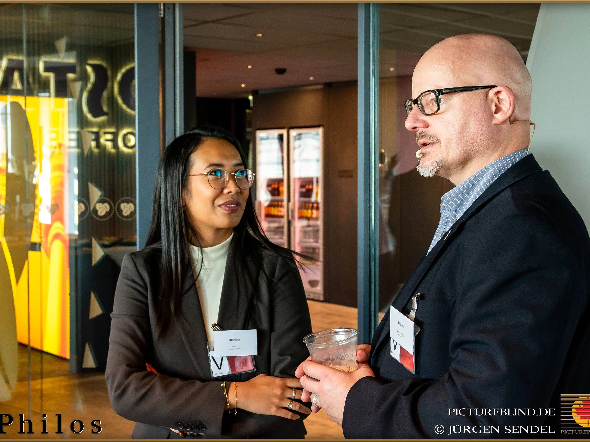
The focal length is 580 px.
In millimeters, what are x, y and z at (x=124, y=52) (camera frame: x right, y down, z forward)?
(-999, -988, 3431)

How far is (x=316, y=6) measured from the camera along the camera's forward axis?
4477mm

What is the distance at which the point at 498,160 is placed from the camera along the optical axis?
4.07 ft

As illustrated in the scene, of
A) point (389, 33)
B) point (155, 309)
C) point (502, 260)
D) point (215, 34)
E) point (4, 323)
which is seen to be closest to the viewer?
point (502, 260)

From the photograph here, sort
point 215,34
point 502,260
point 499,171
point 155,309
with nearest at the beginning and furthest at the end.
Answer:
point 502,260 < point 499,171 < point 155,309 < point 215,34

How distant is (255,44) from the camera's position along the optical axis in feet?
19.2

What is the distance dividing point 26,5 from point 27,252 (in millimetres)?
1374

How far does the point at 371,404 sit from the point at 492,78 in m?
0.73

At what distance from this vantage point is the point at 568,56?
1786mm

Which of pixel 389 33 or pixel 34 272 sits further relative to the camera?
pixel 34 272

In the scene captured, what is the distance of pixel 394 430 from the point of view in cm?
111

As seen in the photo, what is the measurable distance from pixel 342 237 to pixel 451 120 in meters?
7.10

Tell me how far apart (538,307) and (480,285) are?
0.33ft

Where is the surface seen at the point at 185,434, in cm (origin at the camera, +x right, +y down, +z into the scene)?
(-31, 60, 163)

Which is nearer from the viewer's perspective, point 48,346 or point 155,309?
point 155,309

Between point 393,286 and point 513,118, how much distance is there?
1237mm

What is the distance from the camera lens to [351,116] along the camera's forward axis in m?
8.13

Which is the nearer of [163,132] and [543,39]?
[543,39]

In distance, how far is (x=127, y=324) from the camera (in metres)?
1.65

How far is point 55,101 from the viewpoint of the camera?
3.38m

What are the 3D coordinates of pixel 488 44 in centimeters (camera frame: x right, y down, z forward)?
(42, -39, 128)

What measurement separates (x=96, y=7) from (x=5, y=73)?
629mm

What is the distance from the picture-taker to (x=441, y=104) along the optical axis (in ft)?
4.18
